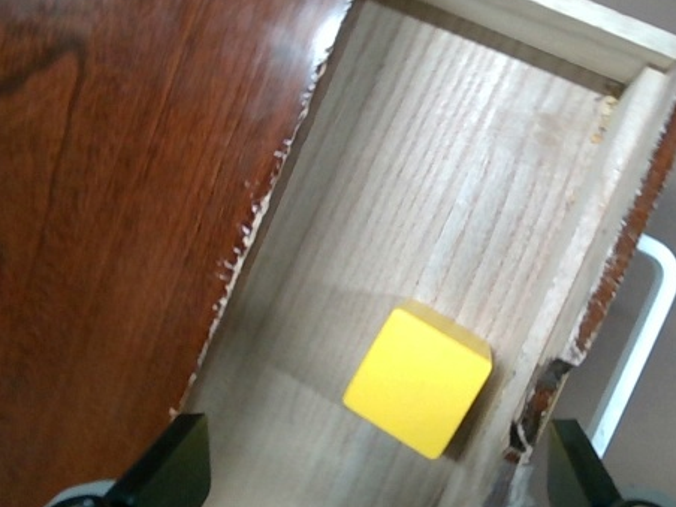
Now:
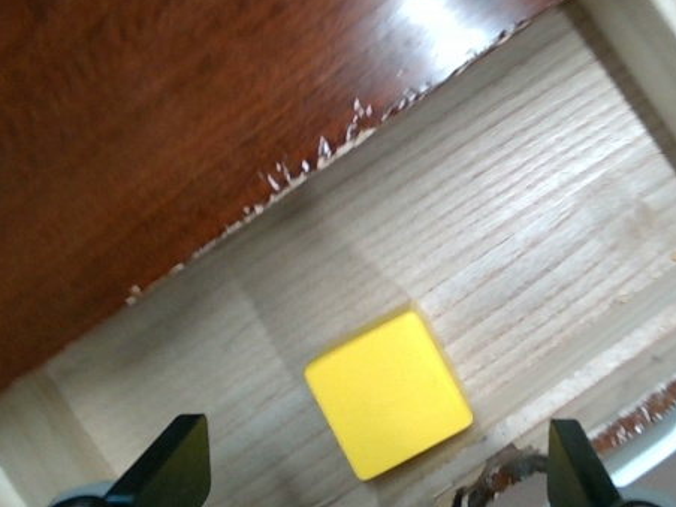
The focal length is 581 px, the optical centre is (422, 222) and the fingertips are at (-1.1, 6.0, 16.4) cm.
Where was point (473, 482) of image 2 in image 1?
[521, 411]
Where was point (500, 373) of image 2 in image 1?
[510, 315]
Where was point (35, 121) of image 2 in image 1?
[37, 335]
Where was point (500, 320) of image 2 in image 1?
[485, 274]
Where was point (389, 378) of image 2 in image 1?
[409, 370]
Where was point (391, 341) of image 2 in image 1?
[392, 342]
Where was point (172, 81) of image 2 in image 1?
[112, 248]
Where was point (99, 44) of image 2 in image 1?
[49, 253]
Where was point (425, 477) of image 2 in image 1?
[487, 430]
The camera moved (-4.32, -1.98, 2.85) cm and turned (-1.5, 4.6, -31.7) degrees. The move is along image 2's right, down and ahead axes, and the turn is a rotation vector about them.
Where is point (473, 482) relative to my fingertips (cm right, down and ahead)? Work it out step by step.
Same point in image 1: (521, 411)
Lens distortion: small
Without the rotation = (521, 411) rotated by (1.5, -4.6, 31.7) degrees = (367, 405)
Shift in x = 367 − 473 = -106 px
Pixels from centre = 367 − 422 = -55 px
Depth = (focal length × move right − pixels from centre × move ahead) / shift = (581 × (-4.32) − (-55) × 2.85) / (-106) = (-2509.92 − (-156.75)) / (-106) = -2353.17 / (-106) = 22.2 cm
Right of the camera = (x − centre x) × depth / focal length = (473 − 422) × 22.2 / 581 = 1.9 cm
Down from the camera = (y − centre y) × depth / focal length = (482 − 222) × 22.2 / 581 = 9.9 cm
Offset = (right, down, depth) − fingertips = (1.9, 9.9, 22.2) − (-1.1, 6.0, 16.4) = (3.0, 3.9, 5.8) cm
Between the fingers? no
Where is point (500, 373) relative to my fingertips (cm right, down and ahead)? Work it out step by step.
Same point in image 1: (510, 315)
Lens distortion: small
Without the rotation = (510, 315) rotated by (1.5, -4.6, 31.7) degrees = (408, 319)
Shift in x = 408 − 500 = -92 px
Pixels from centre = 408 − 422 = -14 px
Depth = (focal length × move right − pixels from centre × move ahead) / shift = (581 × (-4.32) − (-14) × 2.85) / (-92) = (-2509.92 − (-39.9)) / (-92) = -2470.02 / (-92) = 26.8 cm
Right of the camera = (x − centre x) × depth / focal length = (500 − 422) × 26.8 / 581 = 3.6 cm
Down from the camera = (y − centre y) × depth / focal length = (373 − 222) × 26.8 / 581 = 7.0 cm
Offset = (right, down, depth) − fingertips = (3.6, 7.0, 26.8) − (-1.1, 6.0, 16.4) = (4.7, 1.0, 10.4) cm
Between the fingers? no
